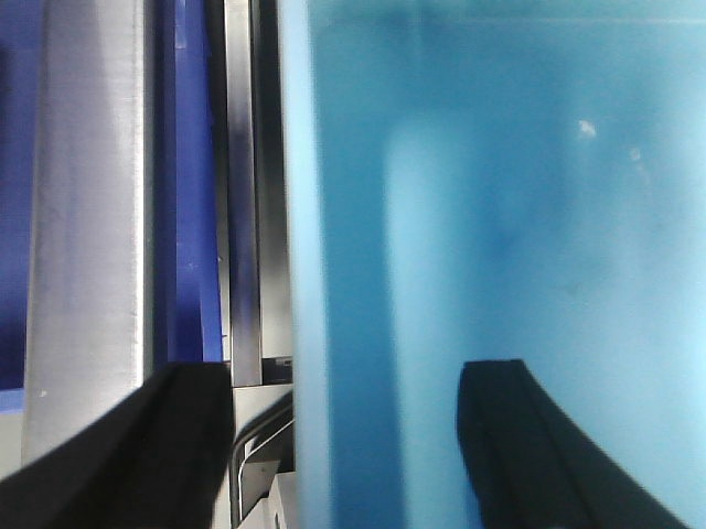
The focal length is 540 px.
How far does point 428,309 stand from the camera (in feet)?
0.68

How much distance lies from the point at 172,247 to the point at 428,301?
0.318ft

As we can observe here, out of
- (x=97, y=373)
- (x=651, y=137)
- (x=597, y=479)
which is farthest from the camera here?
(x=651, y=137)

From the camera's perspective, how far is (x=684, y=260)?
200 millimetres

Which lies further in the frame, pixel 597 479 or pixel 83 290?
pixel 83 290

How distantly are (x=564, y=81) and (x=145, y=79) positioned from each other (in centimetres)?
15.1

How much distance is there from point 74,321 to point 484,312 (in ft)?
0.47

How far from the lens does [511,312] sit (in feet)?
0.66

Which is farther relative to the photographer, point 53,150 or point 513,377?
point 53,150

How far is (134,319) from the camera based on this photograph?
180 mm

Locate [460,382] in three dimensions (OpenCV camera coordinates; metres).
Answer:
(0.024, 0.028, 0.107)

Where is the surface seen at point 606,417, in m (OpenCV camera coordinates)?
(0.094, 0.063, 0.195)

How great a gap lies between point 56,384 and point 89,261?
0.04 meters

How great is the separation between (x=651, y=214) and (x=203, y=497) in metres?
0.18

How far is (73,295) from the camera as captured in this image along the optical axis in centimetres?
17.9

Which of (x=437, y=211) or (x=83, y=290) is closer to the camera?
(x=83, y=290)

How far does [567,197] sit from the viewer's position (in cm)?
20.4

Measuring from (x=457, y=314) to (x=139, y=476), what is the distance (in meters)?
0.15

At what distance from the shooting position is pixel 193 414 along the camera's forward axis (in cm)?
9.2

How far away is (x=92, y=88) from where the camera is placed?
189mm

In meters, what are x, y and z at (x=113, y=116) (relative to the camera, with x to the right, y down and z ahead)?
(-0.077, -0.042, 0.188)

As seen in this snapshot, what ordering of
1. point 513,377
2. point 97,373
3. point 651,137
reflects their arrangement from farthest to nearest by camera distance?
point 651,137 > point 97,373 > point 513,377

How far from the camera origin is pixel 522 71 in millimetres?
205
